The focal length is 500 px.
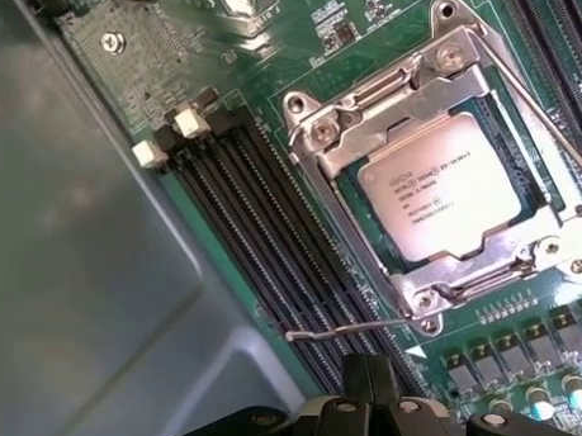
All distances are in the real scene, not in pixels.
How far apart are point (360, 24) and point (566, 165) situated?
7.9 cm

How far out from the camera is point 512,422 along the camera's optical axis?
0.097 m

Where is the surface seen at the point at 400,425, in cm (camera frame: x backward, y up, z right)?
(-9.8, -4.1, 2.2)

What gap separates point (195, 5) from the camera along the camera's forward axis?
0.555ft

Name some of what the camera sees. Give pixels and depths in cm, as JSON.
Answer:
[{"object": "cpu", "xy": [439, 200], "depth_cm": 16.0}, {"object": "motherboard socket", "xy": [303, 122], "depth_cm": 16.7}]

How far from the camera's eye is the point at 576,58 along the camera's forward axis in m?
0.139

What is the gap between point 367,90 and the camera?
156mm

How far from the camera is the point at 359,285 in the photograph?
0.614 ft

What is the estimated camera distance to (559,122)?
14.6cm

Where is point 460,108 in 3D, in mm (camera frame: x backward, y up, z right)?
(-150, 34, 53)

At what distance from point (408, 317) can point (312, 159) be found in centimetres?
6.9

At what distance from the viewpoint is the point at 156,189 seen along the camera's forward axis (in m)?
0.193

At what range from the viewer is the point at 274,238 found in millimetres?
188

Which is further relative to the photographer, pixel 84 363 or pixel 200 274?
pixel 200 274

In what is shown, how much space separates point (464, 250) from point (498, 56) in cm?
6.2

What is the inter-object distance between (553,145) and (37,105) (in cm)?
16.4

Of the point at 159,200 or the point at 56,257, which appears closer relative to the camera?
the point at 56,257

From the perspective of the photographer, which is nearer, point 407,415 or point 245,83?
point 407,415
